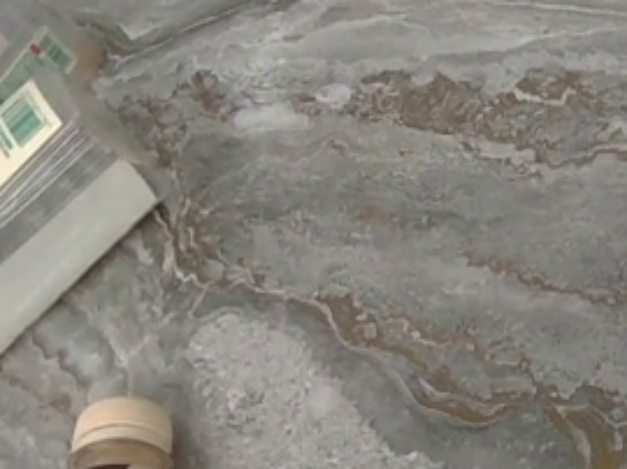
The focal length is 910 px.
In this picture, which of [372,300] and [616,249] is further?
[372,300]

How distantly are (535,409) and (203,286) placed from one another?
0.143 metres

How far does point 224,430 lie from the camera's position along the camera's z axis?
1.056 ft

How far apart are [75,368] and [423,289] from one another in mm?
146

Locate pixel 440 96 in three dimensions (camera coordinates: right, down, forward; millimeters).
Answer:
(50, -55, 356)

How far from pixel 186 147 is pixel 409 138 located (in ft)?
0.352

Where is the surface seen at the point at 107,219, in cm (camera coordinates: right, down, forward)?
(-8.3, -0.6, 37.9)

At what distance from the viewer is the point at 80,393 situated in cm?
35.9

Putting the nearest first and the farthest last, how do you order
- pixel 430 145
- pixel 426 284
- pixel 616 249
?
1. pixel 616 249
2. pixel 426 284
3. pixel 430 145

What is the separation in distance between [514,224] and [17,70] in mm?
239

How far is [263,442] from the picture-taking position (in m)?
0.312

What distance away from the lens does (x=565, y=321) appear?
285 mm

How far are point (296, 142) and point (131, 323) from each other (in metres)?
0.098

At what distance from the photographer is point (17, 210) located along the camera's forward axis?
34.3cm

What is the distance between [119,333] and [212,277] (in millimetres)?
44

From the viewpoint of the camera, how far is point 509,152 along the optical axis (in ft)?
1.075

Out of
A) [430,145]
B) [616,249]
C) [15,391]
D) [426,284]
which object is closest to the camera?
[616,249]

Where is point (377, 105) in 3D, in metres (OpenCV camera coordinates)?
(0.026, -0.053, 0.368)

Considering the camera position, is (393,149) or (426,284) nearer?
(426,284)

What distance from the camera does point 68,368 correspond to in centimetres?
36.9

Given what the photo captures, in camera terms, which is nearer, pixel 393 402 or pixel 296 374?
pixel 393 402

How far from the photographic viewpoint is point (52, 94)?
352 millimetres

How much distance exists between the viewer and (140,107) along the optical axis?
434 millimetres
